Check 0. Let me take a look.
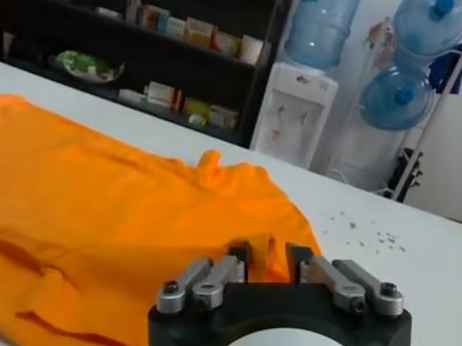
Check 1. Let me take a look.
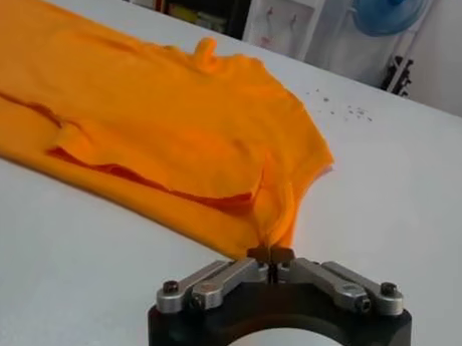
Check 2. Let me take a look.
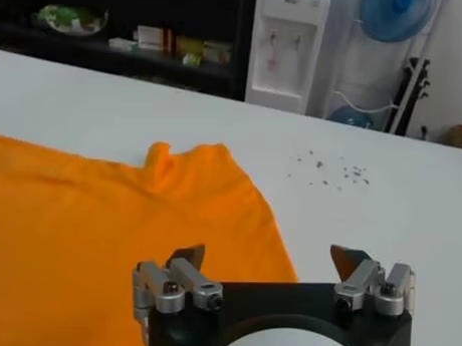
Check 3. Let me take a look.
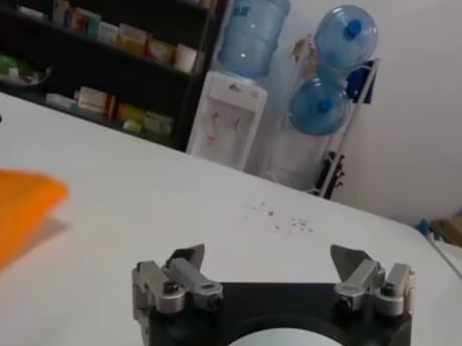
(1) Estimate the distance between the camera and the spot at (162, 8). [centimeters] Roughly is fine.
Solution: That's 176 cm.
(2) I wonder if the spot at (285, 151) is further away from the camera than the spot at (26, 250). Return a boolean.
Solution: True
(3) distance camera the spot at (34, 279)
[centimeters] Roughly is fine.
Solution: The camera is 28 cm from the spot at (34, 279).
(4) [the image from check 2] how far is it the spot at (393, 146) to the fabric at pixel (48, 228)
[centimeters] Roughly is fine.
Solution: Estimated: 51 cm.
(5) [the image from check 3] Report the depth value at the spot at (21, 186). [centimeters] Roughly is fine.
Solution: 33 cm.
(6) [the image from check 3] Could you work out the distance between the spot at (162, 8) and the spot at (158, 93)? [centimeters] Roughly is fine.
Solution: roughly 44 cm
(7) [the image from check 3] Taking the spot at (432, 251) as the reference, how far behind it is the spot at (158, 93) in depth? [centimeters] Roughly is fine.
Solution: That's about 129 cm.
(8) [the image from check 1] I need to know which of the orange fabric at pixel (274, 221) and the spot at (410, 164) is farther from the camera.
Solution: It's the spot at (410, 164).
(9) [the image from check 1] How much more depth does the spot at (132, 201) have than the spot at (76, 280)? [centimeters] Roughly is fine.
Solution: By about 5 cm.
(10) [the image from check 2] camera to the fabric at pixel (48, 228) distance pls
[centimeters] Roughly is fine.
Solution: 34 cm, roughly.
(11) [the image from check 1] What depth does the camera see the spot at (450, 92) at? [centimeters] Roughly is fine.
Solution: Looks like 173 cm.
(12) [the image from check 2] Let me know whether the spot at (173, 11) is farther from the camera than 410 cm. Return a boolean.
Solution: False
